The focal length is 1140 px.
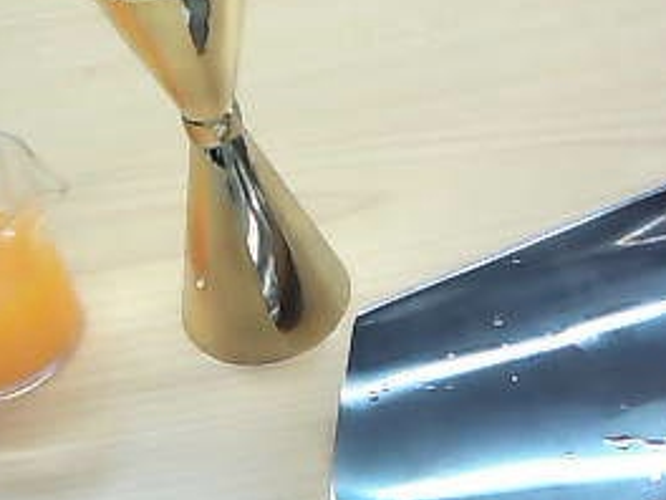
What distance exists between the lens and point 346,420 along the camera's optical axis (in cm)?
30.3

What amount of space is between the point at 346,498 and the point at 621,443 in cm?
6.9

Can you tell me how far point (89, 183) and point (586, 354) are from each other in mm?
195

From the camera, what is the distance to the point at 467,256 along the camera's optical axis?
1.154ft

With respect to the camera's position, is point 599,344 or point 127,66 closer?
point 599,344

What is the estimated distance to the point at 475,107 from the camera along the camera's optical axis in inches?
15.83

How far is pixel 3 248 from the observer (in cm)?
31.4

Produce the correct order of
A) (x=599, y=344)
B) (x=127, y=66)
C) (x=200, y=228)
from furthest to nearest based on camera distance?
(x=127, y=66), (x=200, y=228), (x=599, y=344)

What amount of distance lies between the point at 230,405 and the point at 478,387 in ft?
0.233

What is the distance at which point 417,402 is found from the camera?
0.301 m

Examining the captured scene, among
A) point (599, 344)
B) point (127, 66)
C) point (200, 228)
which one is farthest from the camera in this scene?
point (127, 66)

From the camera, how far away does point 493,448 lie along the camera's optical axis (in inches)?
11.69

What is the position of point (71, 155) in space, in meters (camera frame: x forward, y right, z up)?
(0.423, -0.098, 0.035)

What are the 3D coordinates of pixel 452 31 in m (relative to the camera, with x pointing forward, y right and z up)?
(0.437, 0.046, 0.083)

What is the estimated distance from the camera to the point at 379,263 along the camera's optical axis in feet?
1.169

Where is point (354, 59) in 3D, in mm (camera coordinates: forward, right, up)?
(436, 8, 73)

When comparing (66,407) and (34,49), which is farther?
(34,49)

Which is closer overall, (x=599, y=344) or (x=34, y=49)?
(x=599, y=344)

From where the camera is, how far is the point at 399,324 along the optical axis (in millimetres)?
303

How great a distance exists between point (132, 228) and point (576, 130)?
0.152 m

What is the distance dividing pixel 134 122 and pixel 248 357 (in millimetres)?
135

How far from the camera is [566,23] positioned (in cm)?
42.9

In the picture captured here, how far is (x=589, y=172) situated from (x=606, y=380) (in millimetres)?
93
